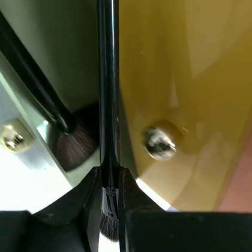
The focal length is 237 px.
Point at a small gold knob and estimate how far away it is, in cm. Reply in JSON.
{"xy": [160, 141], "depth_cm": 13.4}
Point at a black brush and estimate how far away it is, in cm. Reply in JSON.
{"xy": [107, 90], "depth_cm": 11.3}
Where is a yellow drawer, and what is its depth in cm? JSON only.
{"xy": [202, 78], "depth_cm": 9.6}
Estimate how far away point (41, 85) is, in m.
0.16
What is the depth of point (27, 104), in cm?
20.6
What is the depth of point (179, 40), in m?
0.09
